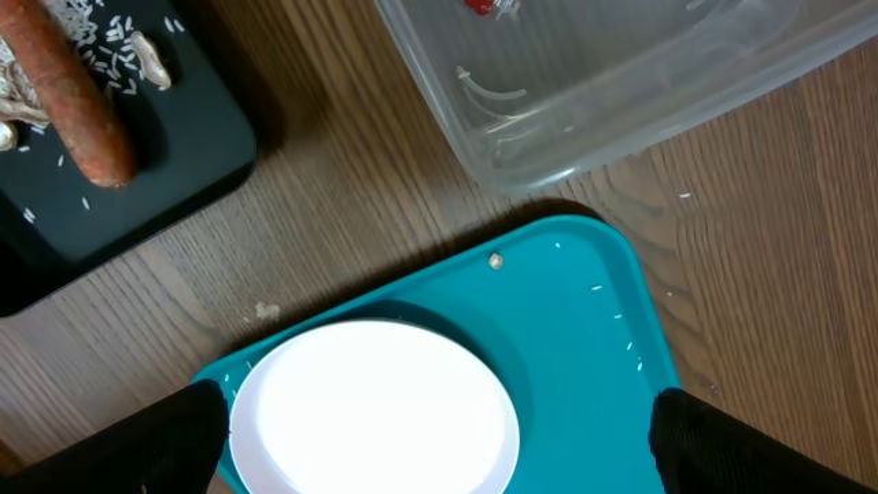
For the jaws to reach the black tray located at (163, 163), they need to travel 0.154 m left, 0.006 m up and 0.170 m forward.
Right now, the orange sausage located at (82, 102) is 0.235 m from the gripper tips.
